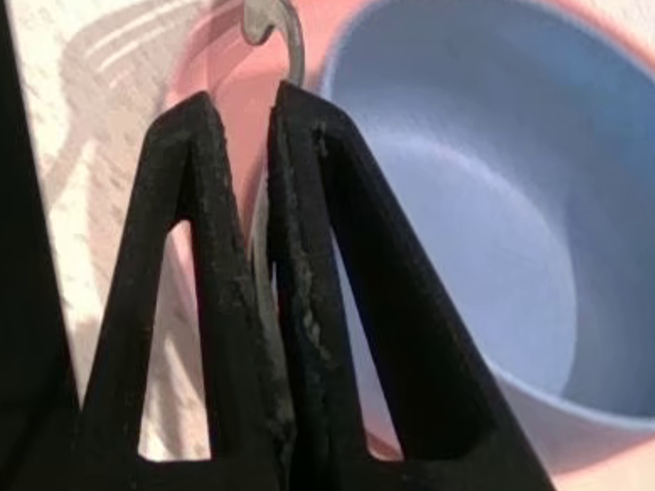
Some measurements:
Guess how far point (516, 254) is from the lens. (in centimeters) Round it.
The camera sees point (516, 254) at a depth of 27 cm.
Point (7, 320) is how far from the camera in centimeters? Round it.
Point (7, 320) lies at roughly 22 cm from the camera.
Give the depth of point (19, 167) relative to the camera. (in centimeters) Round it.
From where the picture was taken, point (19, 167) is about 24 cm away.
Relative to the camera, is point (608, 160) farther off than point (17, 369)? Write 1 for yes and 0 for no.
1
Give me the range from the camera to point (106, 105). (in centimeters) Round it.
Point (106, 105) appears at a camera distance of 26 cm.
Is point (37, 432) at less than 10 cm from the camera? Write 1 for yes and 0 for no.
0
